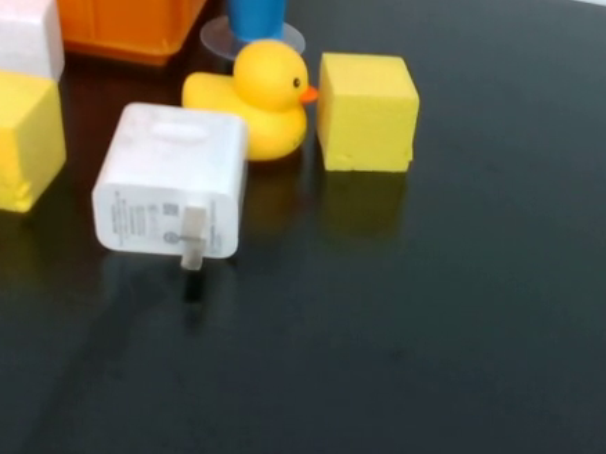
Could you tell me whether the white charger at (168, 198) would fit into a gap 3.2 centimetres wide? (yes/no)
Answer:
no
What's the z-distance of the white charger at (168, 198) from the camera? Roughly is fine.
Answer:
It's 30 centimetres away.
